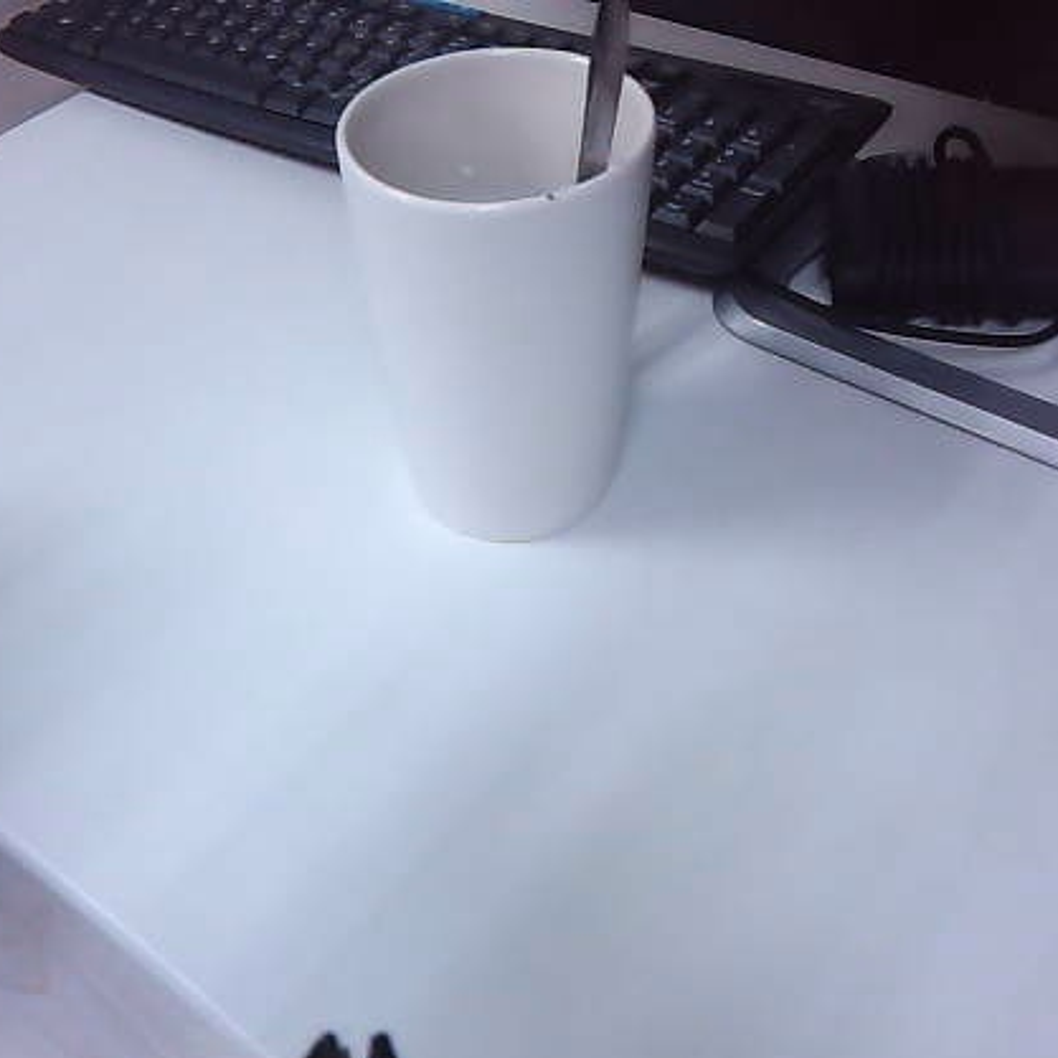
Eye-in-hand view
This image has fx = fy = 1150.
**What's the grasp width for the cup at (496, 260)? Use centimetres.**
7.3 cm, roughly.

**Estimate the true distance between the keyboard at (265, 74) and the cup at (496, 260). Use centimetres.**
The distance is about 31.6 cm.

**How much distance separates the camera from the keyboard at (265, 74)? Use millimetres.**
Estimated at 542 mm.

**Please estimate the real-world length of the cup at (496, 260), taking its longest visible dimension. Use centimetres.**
Maybe 14.2 cm.

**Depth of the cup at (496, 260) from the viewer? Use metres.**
0.289 m.

